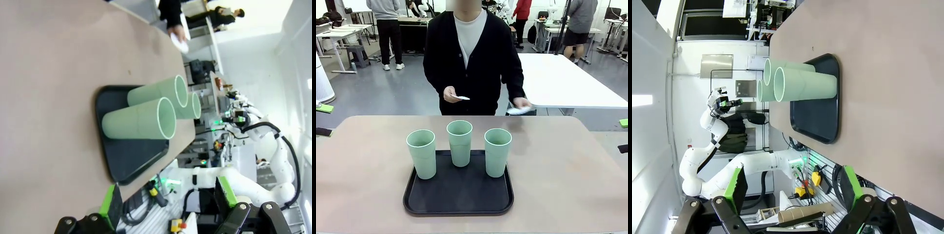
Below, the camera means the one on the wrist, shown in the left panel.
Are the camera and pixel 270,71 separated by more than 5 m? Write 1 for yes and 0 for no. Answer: 0
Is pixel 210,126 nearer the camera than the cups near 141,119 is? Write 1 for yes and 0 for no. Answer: 0
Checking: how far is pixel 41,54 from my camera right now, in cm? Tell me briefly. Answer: The distance between the lens and pixel 41,54 is 27.9 cm.
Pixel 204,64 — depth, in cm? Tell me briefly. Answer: The depth of pixel 204,64 is 304.9 cm.
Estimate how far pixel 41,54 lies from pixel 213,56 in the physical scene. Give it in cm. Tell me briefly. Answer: A straight line from pixel 213,56 to pixel 41,54 would be 377.1 cm long.
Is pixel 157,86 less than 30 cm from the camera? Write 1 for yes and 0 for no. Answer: 0
